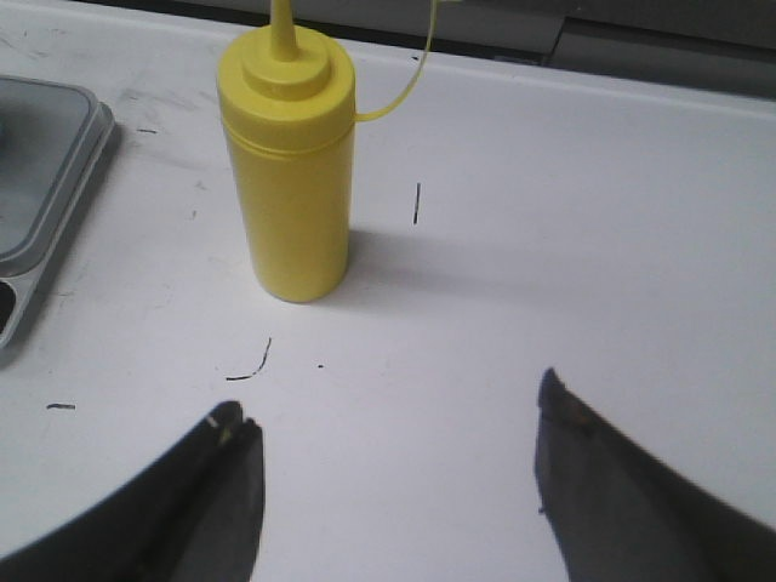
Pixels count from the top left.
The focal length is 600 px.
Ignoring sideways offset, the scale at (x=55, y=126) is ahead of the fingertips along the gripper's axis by 12in.
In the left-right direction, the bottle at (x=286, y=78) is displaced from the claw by 2in left.
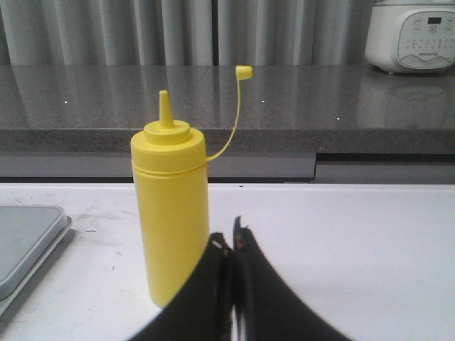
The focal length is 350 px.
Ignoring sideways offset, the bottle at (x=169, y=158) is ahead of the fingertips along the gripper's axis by 6in.
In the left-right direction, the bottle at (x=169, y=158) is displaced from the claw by 2in left.
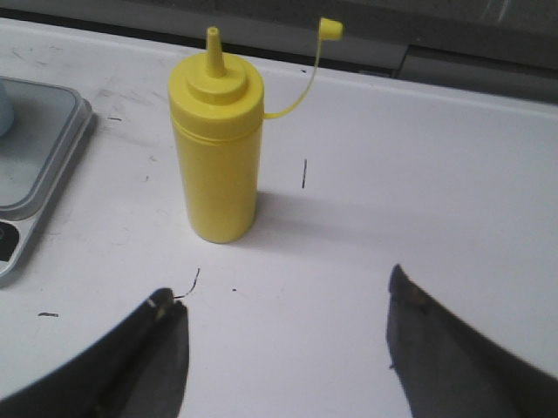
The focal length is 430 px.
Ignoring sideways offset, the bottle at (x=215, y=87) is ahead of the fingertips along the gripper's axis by 6in.
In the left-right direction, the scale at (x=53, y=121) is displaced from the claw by 8in left.
